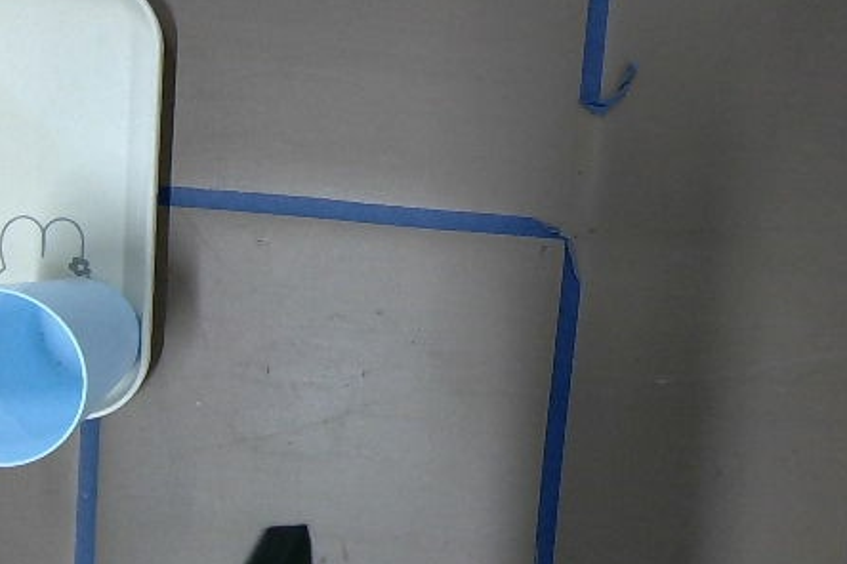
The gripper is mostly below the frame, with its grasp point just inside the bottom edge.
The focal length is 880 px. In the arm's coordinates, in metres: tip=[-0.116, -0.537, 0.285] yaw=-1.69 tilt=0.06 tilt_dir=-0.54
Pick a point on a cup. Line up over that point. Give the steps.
Cup: pixel (10, 364)
Spot straight below the gripper: (537, 301)
Gap right in the image ≈ -0.255 m
Gap up in the image ≈ -0.023 m
Image right, in the arm's axes = (cos(yaw), sin(yaw)) = (cos(-1.69), sin(-1.69)) = (-0.119, -0.993)
Image up, in the arm's axes = (-sin(yaw), cos(yaw)) = (0.993, -0.119)
Move = gap right · image right + gap up · image up = -0.255 · (-0.119, -0.993) + (-0.023) · (0.993, -0.119) = (0.008, 0.256) m
New position = tip + move = (-0.116, -0.537) + (0.008, 0.256) = (-0.108, -0.281) m
Length of the move = √(0.008² + 0.256²) = 0.256 m
Lined up before moving (within 0.02 m)? 0.256 ≥ 0.02, so no
